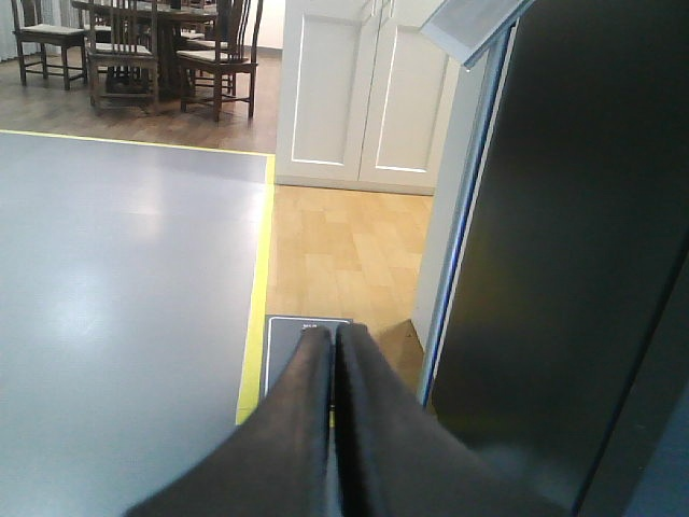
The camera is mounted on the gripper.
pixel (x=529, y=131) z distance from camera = 1.01 m
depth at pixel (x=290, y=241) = 2.43 m
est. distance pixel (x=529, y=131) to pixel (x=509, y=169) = 0.10 m
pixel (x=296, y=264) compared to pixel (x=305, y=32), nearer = Pixel (x=296, y=264)
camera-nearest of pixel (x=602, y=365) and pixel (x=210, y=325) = Pixel (x=602, y=365)
